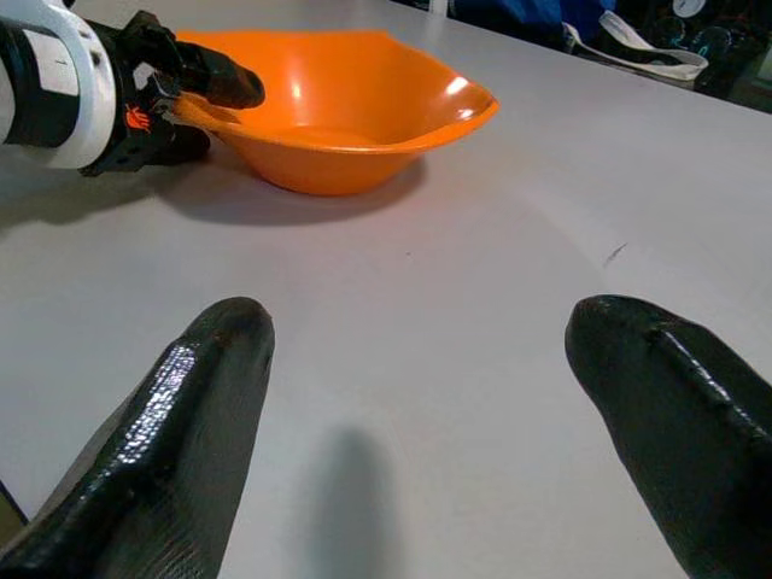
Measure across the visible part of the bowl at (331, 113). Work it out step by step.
Physical size: about 17.1 cm
Endpoints: (174, 113), (495, 113)
Size in pixels = 495 - 174 = 321 px
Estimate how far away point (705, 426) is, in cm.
6.5
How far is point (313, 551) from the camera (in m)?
0.135
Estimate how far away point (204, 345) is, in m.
0.074
